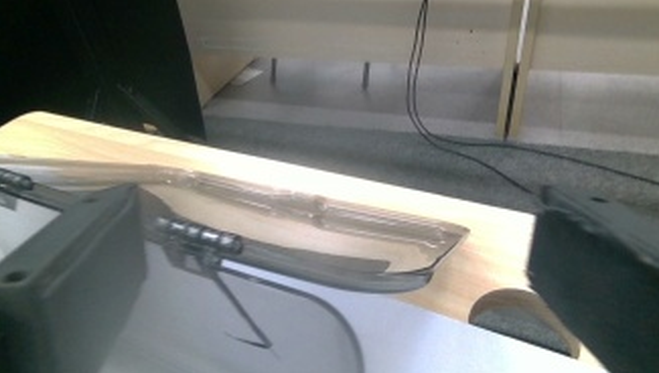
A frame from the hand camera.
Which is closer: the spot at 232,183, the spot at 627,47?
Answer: The spot at 232,183.
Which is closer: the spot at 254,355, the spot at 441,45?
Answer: The spot at 254,355.
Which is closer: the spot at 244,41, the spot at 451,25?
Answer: The spot at 451,25.
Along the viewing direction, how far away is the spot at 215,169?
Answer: 36.7 centimetres.
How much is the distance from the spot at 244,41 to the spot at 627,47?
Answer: 111.7 centimetres.
